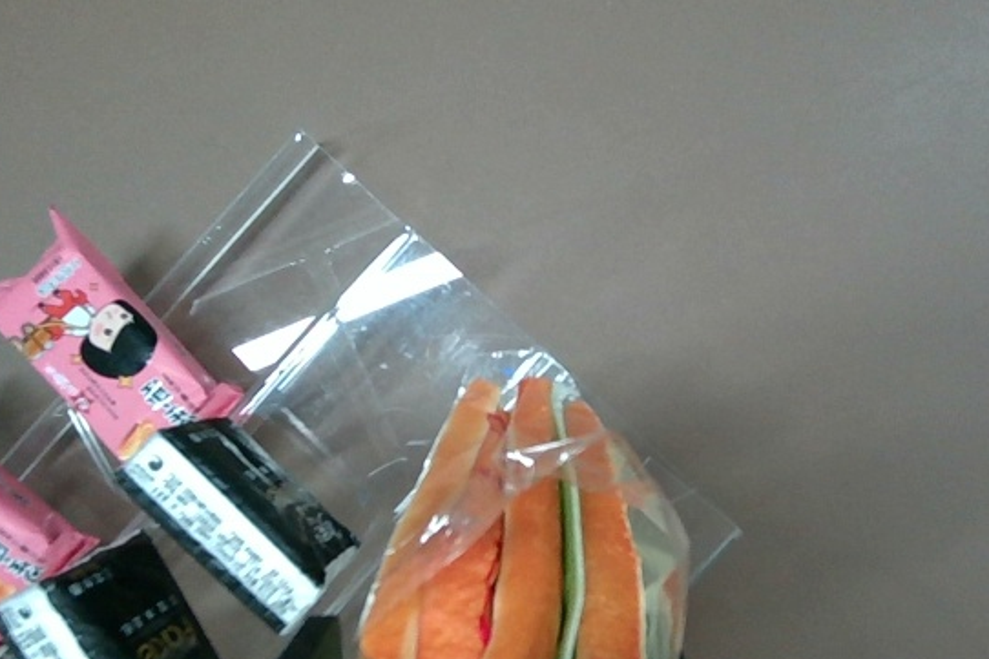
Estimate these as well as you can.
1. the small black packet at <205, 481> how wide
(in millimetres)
44 millimetres
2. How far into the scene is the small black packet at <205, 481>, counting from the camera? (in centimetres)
22.2 centimetres
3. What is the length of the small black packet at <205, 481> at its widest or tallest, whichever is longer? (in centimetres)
7.2 centimetres
